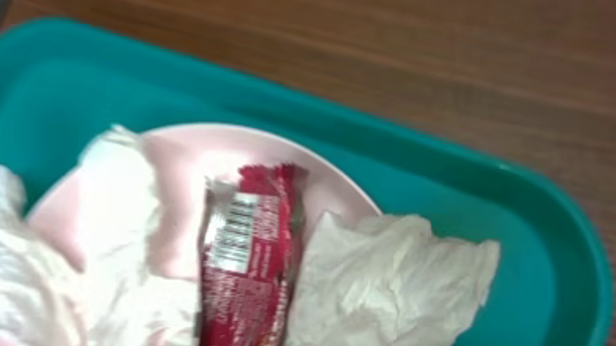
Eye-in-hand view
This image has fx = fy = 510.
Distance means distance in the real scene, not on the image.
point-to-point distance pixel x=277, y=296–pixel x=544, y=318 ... 10.4 centimetres.
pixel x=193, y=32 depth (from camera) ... 25.6 centimetres.
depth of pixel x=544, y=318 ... 19.9 centimetres.
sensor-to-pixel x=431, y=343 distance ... 16.3 centimetres.
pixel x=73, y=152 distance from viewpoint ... 24.7 centimetres.
